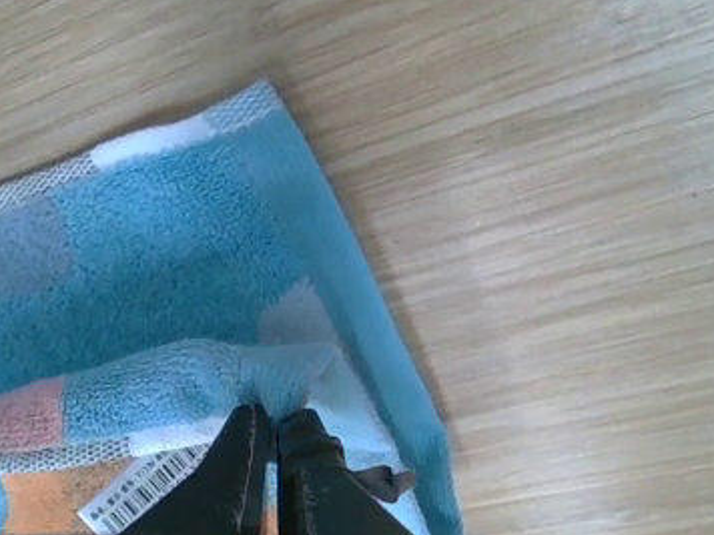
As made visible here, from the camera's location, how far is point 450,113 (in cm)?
16.1

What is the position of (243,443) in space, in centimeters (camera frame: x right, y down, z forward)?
(-1.7, 2.7, 11.7)

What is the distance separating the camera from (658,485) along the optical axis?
0.691ft

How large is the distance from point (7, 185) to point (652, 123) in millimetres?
139

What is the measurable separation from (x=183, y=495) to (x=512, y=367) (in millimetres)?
116

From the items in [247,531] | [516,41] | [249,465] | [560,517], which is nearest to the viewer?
[247,531]

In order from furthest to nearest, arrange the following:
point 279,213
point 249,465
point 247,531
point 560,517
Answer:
point 560,517 → point 279,213 → point 249,465 → point 247,531

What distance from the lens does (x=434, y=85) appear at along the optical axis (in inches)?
6.22

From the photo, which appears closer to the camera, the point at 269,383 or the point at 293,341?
the point at 269,383

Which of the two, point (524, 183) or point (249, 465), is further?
point (524, 183)

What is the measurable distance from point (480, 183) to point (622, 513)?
4.30 inches

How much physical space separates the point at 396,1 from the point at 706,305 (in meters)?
0.10

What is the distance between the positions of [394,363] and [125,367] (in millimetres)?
64

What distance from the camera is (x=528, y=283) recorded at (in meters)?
0.18

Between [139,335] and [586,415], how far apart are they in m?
0.11

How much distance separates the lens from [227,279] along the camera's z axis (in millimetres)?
183

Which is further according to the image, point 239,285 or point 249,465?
point 239,285

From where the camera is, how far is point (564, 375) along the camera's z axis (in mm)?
193

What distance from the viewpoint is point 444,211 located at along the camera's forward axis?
17.2 centimetres

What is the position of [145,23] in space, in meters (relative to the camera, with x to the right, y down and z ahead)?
(-0.042, -0.048, 0.155)

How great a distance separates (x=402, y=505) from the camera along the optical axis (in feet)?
0.69

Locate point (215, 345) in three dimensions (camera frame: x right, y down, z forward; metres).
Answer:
(-0.032, 0.018, 0.174)

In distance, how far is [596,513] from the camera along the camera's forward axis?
0.22 m
